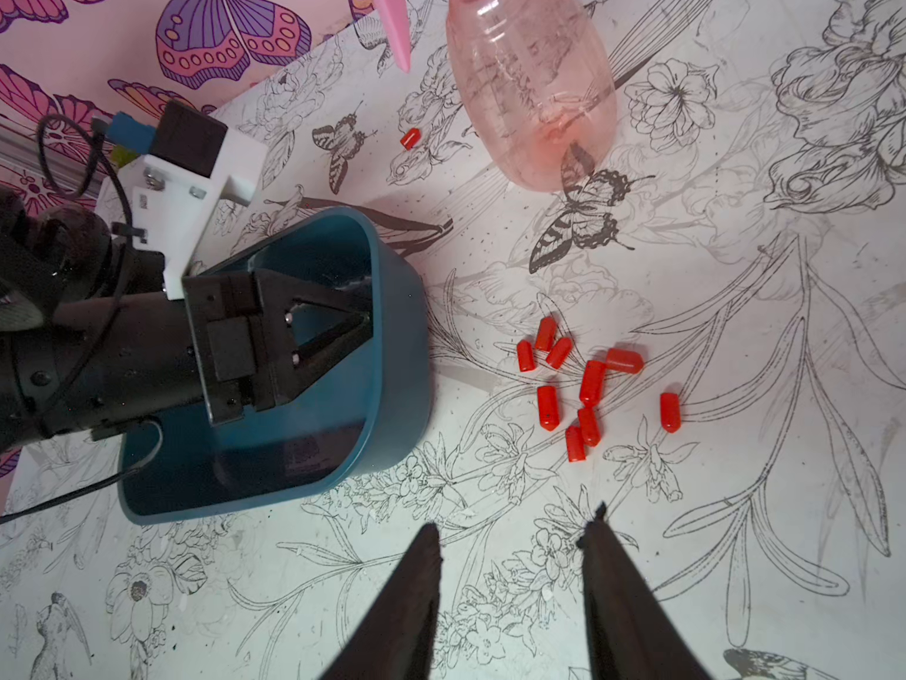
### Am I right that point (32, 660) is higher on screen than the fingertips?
No.

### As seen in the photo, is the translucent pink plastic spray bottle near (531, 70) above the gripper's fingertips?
Yes.

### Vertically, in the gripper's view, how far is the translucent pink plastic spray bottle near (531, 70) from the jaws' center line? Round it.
Move 0.10 m up.

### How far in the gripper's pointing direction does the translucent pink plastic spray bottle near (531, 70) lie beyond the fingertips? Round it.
0.16 m or so.

